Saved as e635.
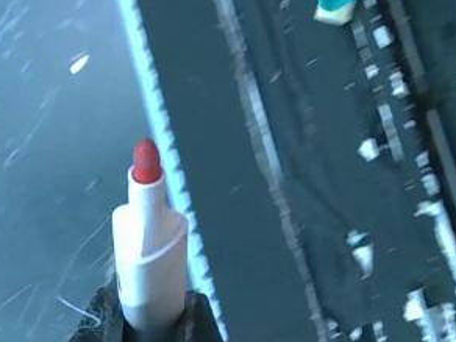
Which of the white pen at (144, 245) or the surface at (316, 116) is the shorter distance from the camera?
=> The white pen at (144, 245).
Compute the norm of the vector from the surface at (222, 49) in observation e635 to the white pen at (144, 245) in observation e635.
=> 21 centimetres.
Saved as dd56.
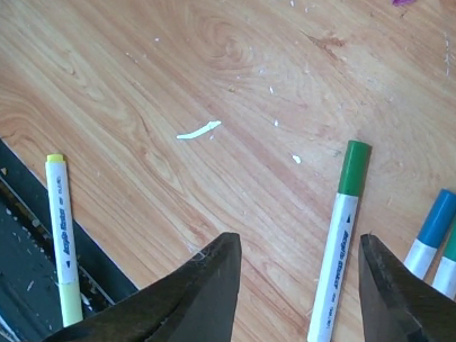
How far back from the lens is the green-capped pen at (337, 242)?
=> 26 centimetres.
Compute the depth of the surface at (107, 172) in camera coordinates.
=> 36 centimetres.
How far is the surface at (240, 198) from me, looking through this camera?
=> 31 centimetres.
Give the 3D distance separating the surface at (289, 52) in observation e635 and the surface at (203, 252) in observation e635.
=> 10 centimetres.
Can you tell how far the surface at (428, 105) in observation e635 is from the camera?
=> 25 centimetres.
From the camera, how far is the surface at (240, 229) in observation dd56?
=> 30 centimetres.
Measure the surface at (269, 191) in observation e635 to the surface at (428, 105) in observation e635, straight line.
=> 8 centimetres.
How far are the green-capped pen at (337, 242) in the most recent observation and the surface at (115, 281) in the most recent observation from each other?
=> 17 centimetres.
